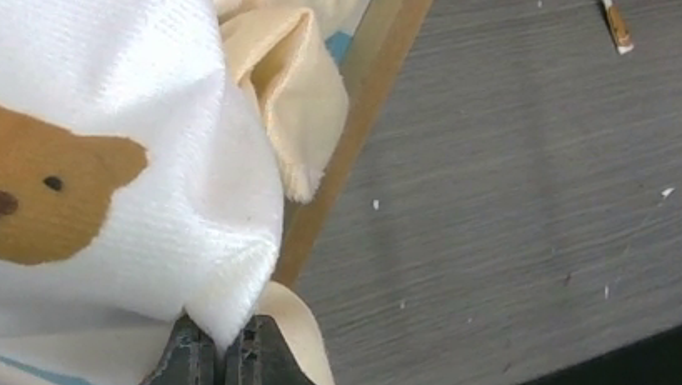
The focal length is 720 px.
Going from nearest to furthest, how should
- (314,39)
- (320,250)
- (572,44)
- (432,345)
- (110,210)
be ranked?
(110,210) < (314,39) < (320,250) < (432,345) < (572,44)

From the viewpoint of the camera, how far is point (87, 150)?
13.8cm

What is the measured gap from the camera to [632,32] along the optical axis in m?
0.520

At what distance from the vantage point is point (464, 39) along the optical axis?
456 mm

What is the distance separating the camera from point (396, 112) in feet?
1.419

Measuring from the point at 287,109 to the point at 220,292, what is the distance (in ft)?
0.308

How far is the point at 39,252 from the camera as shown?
0.449ft

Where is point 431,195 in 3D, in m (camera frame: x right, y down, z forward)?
(0.052, 0.003, 0.443)

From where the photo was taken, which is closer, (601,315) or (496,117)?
(496,117)

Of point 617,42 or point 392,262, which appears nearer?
point 392,262

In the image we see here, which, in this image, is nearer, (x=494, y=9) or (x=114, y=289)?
(x=114, y=289)

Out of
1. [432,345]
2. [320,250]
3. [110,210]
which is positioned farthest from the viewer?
[432,345]

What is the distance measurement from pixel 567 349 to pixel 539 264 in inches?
2.46

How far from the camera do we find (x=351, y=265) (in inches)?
16.41

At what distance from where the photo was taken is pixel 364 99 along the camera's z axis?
28.4 centimetres

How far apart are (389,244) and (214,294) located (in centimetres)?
30.1

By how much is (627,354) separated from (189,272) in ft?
0.381

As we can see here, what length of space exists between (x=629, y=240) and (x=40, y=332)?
446 mm

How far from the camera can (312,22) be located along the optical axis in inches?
8.49

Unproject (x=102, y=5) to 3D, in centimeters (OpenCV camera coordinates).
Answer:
(-4.7, -3.7, 14.0)

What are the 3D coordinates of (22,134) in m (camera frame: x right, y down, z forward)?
(-0.063, -0.012, 0.137)

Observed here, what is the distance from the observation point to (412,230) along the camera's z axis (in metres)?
0.436

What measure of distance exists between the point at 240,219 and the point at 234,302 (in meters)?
0.016
